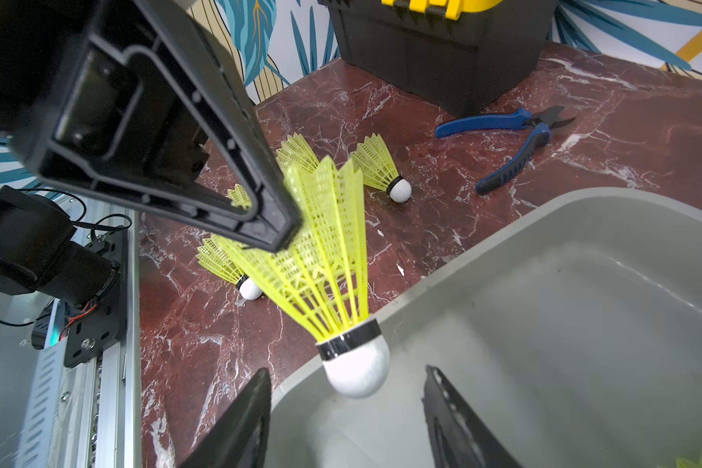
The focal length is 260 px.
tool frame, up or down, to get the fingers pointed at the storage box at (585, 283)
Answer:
In the tool frame, pointing straight at the storage box at (585, 283) requires the gripper to move down.
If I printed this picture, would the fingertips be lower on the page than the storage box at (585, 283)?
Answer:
Yes.
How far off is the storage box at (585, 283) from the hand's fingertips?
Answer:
From the end effector fingertips to the storage box at (585, 283) it is 23.9 centimetres.
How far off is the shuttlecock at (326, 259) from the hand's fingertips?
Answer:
From the end effector fingertips to the shuttlecock at (326, 259) it is 4.1 centimetres.
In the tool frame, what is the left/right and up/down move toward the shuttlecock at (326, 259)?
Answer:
In gripper coordinates, pointing the fingers straight at the shuttlecock at (326, 259) calls for a shift of 0.8 centimetres to the left and 3.5 centimetres up.
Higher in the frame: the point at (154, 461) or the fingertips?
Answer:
The fingertips are higher in the frame.
